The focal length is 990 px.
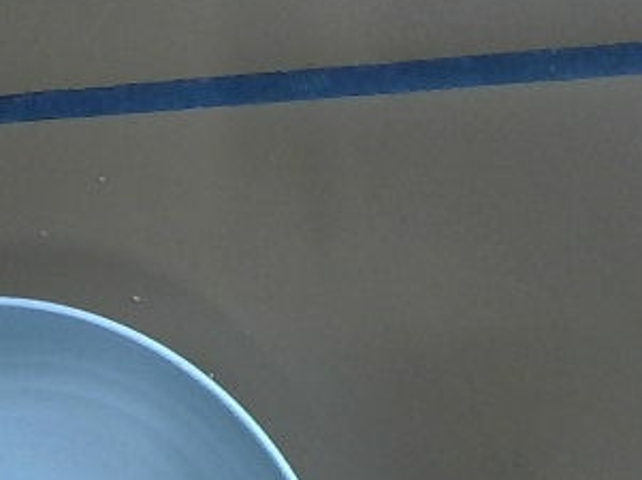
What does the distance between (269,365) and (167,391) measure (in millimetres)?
33

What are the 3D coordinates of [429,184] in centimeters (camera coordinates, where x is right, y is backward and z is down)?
(3.5, -31.1, -1.8)

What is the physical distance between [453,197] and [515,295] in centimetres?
3.6

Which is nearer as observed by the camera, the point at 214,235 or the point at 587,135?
the point at 587,135

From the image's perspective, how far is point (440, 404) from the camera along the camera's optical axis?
312 millimetres

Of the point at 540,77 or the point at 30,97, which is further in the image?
the point at 30,97

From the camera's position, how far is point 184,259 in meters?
0.329

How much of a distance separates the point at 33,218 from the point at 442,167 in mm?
139

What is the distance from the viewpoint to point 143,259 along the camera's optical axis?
0.332 metres

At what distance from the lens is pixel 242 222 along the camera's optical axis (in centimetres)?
32.4

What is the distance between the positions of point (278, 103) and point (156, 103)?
41 mm

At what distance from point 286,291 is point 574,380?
9.5 cm

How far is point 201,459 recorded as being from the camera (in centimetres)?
31.9

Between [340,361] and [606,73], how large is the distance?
0.124m

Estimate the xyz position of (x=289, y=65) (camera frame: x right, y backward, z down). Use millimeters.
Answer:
(-10, -320, -57)

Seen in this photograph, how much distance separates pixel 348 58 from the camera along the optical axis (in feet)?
1.038

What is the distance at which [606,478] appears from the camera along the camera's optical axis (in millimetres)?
301

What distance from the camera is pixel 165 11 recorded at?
1.079ft

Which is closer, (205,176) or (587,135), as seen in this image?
(587,135)

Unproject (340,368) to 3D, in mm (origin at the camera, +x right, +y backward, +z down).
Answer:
(6, -318, 40)

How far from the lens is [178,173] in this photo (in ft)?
1.078
